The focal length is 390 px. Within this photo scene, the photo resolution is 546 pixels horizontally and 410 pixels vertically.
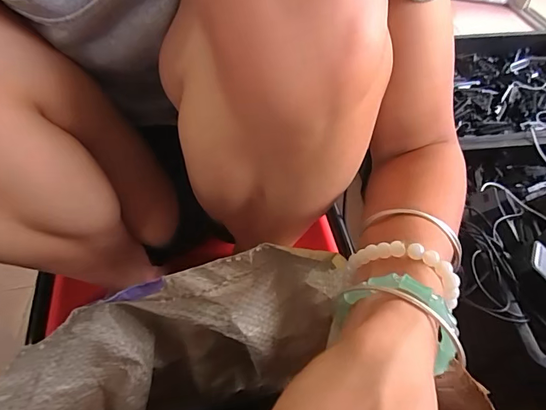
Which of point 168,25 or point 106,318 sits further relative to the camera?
point 106,318

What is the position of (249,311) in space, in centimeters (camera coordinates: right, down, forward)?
(-1.7, 7.6, 28.5)

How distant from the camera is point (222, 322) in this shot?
0.924 feet

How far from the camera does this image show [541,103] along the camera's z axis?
0.876 metres

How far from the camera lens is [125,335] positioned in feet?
1.025

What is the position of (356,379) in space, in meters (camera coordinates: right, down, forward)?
(0.026, 0.053, 0.122)

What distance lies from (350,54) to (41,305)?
1.492ft

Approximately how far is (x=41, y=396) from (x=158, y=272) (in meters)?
0.152

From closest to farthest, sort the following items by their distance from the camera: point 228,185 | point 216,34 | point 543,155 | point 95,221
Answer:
point 216,34 → point 228,185 → point 95,221 → point 543,155

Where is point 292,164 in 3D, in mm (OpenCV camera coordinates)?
(10, -22, 207)

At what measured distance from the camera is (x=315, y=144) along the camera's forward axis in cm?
18.9

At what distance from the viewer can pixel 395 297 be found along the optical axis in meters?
0.156

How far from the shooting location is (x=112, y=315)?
1.004ft

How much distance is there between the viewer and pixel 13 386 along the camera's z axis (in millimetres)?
278

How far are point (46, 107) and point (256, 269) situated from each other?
0.518ft

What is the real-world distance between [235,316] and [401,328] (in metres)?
0.157

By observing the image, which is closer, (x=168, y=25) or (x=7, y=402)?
(x=168, y=25)

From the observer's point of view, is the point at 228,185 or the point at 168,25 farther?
the point at 228,185

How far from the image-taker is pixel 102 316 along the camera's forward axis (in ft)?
0.987

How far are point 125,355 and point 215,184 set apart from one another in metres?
0.168

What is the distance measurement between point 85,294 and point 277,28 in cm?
41.2

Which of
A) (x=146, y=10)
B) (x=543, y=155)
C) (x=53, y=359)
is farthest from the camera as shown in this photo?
(x=543, y=155)

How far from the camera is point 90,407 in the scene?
0.334 metres
